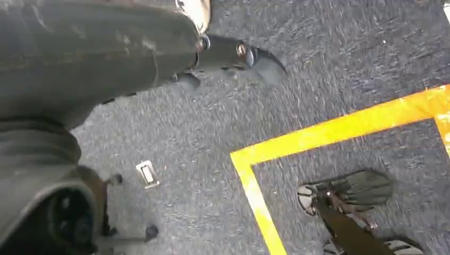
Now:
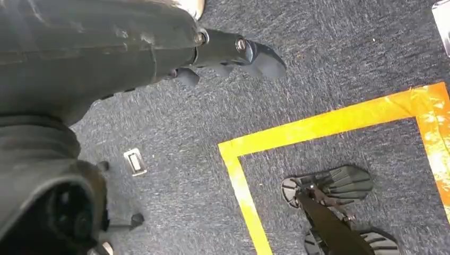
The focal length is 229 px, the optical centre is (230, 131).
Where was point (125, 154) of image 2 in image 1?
[137, 166]
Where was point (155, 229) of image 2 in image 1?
[169, 241]
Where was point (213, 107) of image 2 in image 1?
[223, 116]
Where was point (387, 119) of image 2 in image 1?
[403, 121]
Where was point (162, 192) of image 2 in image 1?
[175, 203]
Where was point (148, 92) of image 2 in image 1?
[158, 105]
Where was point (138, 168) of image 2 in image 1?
[150, 180]
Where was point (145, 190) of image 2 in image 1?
[159, 202]
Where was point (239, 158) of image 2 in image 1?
[252, 166]
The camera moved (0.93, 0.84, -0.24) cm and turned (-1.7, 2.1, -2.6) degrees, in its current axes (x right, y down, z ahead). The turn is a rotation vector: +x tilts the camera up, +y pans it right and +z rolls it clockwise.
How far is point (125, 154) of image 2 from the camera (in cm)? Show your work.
In image 1: (137, 166)
Lens distortion: small
Without the rotation = (137, 166) rotated by (1.7, -2.1, 2.6) degrees = (126, 155)
Parallax in x = 126 - 125 = 1 px, too small to triangulate
Depth ~ 101.1 cm
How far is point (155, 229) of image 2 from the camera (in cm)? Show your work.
In image 1: (169, 241)
Lens distortion: small
Without the rotation = (169, 241) rotated by (1.7, -2.1, 2.6) degrees = (156, 231)
Parallax in y = 231 - 229 = 2 px, too small to triangulate
Depth ~ 101.9 cm
